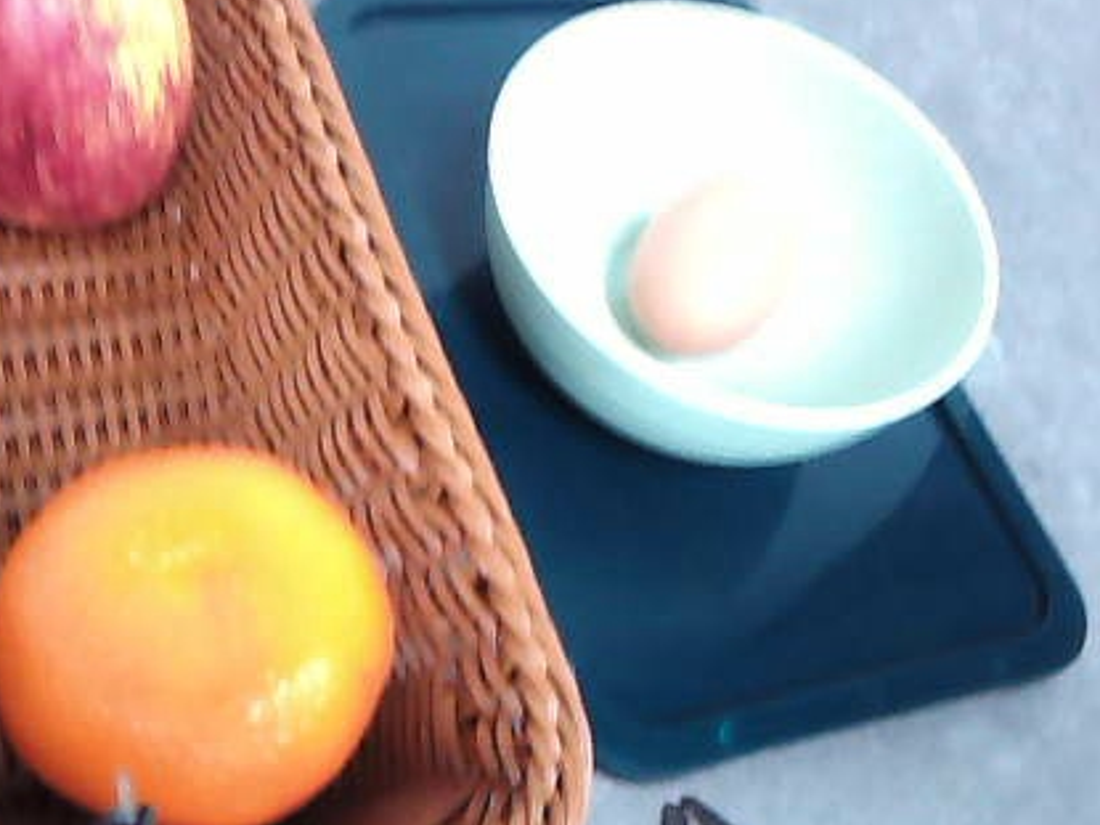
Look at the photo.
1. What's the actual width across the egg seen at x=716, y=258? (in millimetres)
56 mm
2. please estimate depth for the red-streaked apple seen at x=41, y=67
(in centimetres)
26.2 cm
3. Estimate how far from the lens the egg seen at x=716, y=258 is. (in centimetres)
35.7 cm
